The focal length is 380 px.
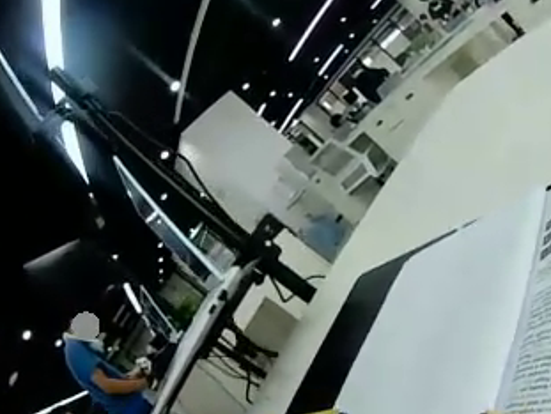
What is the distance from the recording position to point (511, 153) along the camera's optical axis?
326 millimetres

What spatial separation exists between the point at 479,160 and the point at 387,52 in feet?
18.507

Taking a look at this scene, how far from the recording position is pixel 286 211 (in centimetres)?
451.1

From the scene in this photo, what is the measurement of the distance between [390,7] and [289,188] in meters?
3.481

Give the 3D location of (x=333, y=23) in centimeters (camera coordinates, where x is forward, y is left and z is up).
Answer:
(544.8, -70.9, 291.8)

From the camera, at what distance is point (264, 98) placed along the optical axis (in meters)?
5.728

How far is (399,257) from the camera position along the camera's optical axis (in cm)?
39.8

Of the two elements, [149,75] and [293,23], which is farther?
[293,23]

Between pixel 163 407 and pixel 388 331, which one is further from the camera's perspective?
pixel 163 407

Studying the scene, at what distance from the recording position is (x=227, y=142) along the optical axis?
4.856m

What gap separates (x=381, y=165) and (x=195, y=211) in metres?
2.754

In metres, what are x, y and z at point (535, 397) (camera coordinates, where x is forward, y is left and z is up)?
(0.113, -0.104, -0.080)

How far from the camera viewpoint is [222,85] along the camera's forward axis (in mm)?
5128

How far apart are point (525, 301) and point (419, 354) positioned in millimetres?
89

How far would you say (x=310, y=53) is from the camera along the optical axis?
18.359ft

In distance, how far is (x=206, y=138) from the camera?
4.855 m

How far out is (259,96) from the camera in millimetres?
5688

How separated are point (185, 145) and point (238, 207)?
3.599ft

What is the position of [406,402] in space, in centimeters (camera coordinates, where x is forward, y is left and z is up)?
(19.8, -7.5, -12.1)

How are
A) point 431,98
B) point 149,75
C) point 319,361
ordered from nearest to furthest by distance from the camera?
point 319,361
point 431,98
point 149,75

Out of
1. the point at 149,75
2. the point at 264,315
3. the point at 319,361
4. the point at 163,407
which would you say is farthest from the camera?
the point at 149,75

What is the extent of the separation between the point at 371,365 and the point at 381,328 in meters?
0.043

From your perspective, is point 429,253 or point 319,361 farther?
point 319,361
